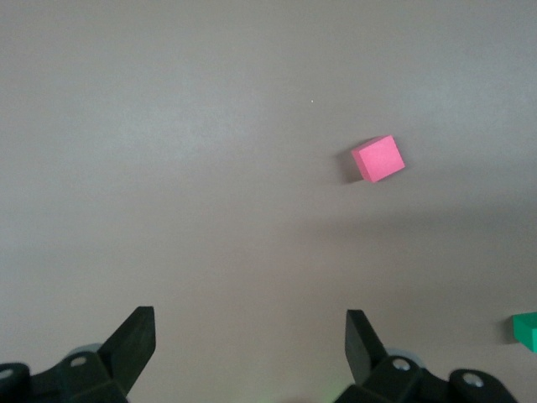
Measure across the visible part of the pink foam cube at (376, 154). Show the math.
Real size ≈ 6.4 cm
Opposite edges: (370, 141), (387, 176)
Size in pixels = sqrt((387 - 370)^2 + (176 - 141)^2) = 39 px
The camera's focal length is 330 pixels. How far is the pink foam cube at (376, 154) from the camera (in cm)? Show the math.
Depth = focal length * real size / size in pixels = 330 * 6.4 / 39 = 54.2 cm
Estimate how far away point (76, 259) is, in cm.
65.0
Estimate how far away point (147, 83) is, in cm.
58.5
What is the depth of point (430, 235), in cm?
61.6
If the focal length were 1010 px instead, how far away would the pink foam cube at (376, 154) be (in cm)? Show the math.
Depth = focal length * real size / size in pixels = 1010 * 6.4 / 39 = 165.7 cm
